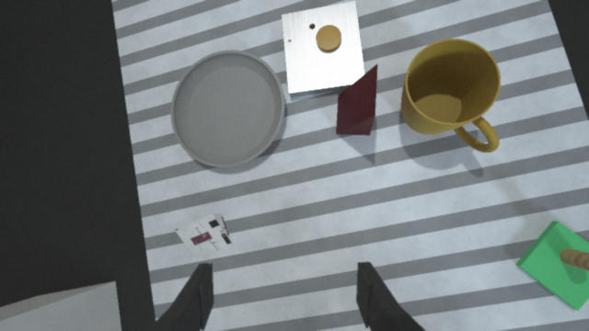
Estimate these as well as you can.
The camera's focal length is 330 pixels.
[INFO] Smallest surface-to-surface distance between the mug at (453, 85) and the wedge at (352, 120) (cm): 3
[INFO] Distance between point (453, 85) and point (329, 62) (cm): 15
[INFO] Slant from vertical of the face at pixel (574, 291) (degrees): 90
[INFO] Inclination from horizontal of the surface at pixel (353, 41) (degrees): 0
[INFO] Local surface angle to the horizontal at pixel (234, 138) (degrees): 0
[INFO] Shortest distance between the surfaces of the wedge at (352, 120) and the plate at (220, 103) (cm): 7
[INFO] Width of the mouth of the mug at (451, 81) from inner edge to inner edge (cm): 8
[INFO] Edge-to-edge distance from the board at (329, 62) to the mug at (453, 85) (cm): 5
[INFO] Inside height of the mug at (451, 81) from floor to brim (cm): 8
